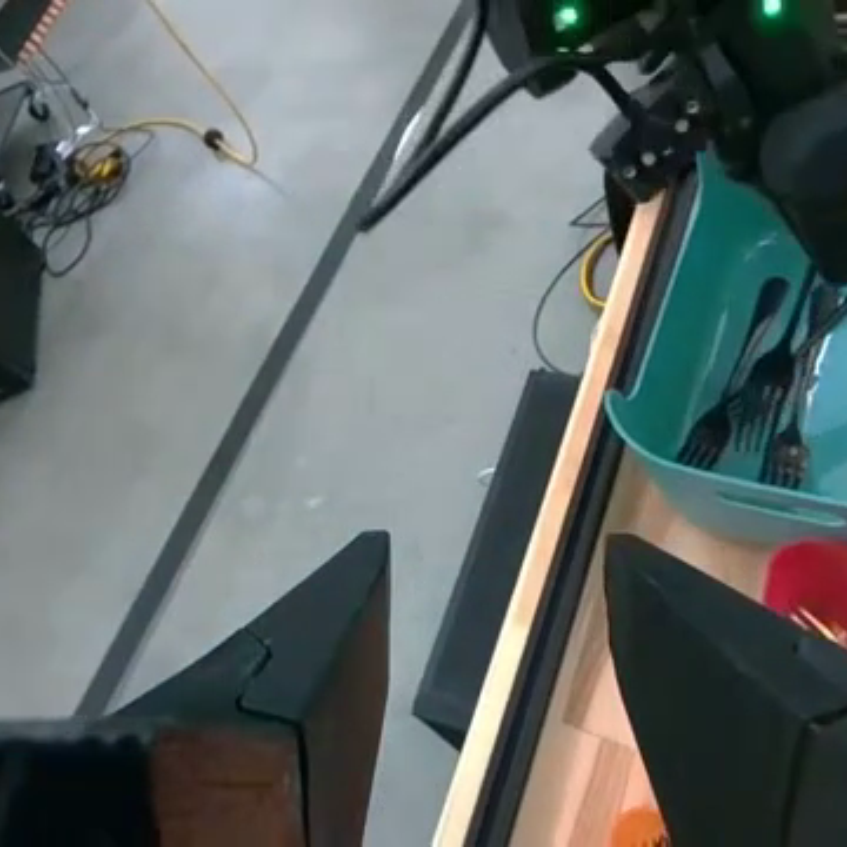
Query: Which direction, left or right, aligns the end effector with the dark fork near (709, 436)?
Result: right
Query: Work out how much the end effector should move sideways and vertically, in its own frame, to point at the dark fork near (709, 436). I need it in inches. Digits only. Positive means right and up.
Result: 7, -5
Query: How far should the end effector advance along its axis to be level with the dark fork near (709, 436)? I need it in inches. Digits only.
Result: 14
